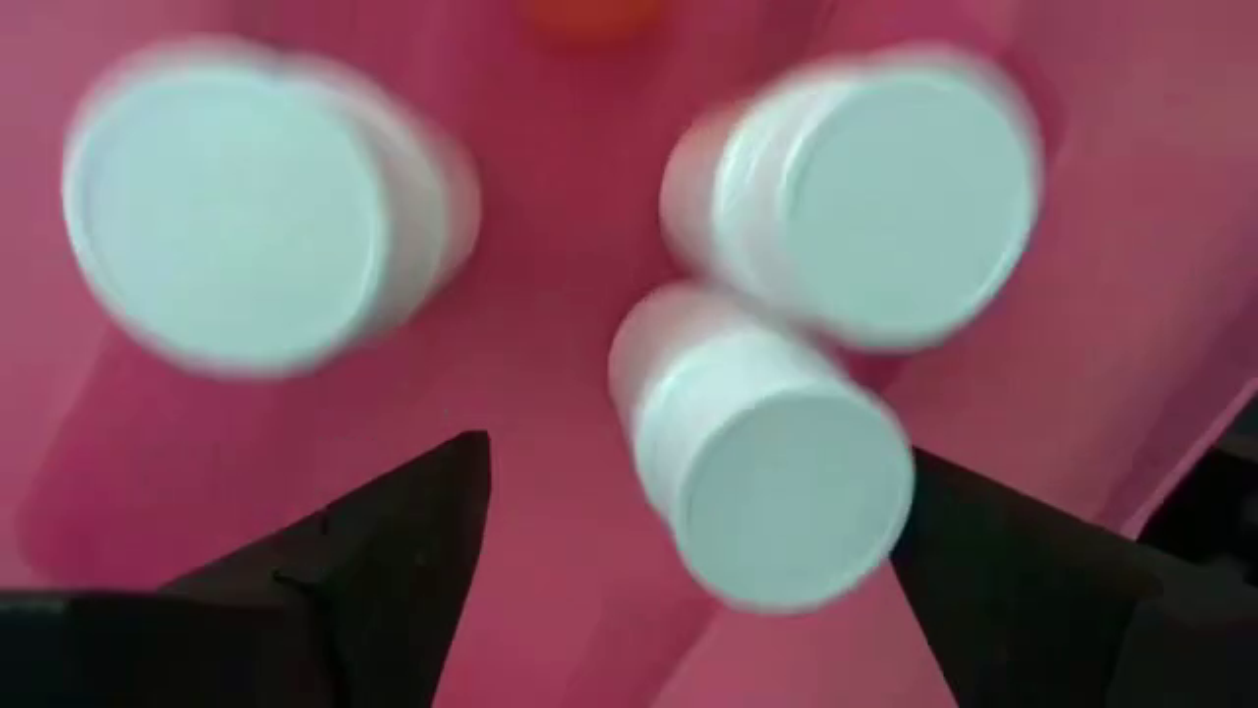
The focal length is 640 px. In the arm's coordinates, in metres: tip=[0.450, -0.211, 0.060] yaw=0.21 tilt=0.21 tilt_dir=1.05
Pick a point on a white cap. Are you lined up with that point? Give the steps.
White cap: pixel (771, 449)
Going straight down, the gripper lands at: (692, 471)
Error right in the picture ≈ 0.005 m
Error up in the picture ≈ 0.012 m
Picture right, in the arm's axes = (cos(yaw), sin(yaw)) = (cos(0.21), sin(0.21)) = (0.978, 0.208)
Picture up, in the arm's axes = (-sin(yaw), cos(yaw)) = (-0.208, 0.978)
Move = error right × picture right + error up × picture up = 0.005 × (0.978, 0.208) + 0.012 × (-0.208, 0.978) = (0.002, 0.013) m
Target = tip + move = (0.450, -0.211) + (0.002, 0.013) = (0.452, -0.198) m
Length of the move = √(0.002² + 0.013²) = 0.013 m
Lined up (within 0.02 m)? 0.013 < 0.02, so yes
